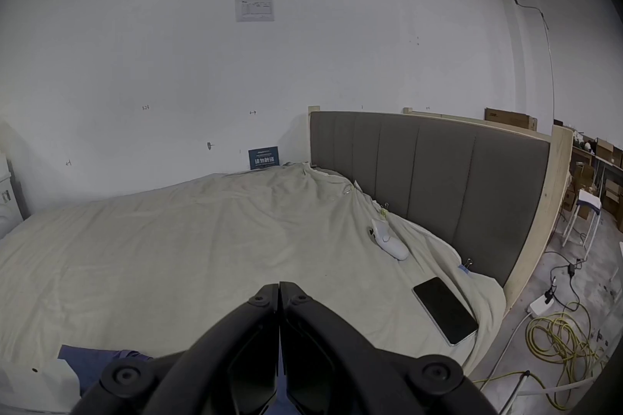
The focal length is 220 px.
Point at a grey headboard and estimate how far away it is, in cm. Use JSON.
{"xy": [468, 182], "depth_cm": 33.9}
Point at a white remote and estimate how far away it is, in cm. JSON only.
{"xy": [386, 240], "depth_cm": 47.0}
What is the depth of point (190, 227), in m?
0.65
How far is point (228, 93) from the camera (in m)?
1.11
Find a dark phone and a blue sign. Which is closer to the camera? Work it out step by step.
Dark phone: at (445, 310), depth ≈ 28.6 cm
Blue sign: at (260, 158), depth ≈ 127.8 cm
Depths: 28.6 < 127.8
Closer to the camera: dark phone
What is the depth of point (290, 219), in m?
0.64
